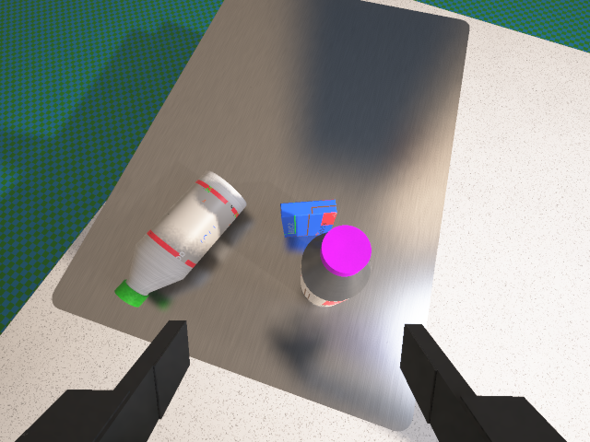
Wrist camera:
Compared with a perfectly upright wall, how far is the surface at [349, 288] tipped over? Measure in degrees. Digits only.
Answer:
23
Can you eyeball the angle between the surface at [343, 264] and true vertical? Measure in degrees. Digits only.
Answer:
90
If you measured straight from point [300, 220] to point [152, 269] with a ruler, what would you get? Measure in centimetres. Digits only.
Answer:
16
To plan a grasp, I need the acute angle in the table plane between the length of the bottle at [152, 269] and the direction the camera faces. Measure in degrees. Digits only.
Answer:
39
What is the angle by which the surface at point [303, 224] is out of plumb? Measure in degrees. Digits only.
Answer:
0
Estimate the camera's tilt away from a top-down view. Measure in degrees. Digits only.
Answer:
20
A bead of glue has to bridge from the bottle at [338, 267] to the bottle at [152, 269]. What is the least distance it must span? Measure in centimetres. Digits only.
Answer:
10
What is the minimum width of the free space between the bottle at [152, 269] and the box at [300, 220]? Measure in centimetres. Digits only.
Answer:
5
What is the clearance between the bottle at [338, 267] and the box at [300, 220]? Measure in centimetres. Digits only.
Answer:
3
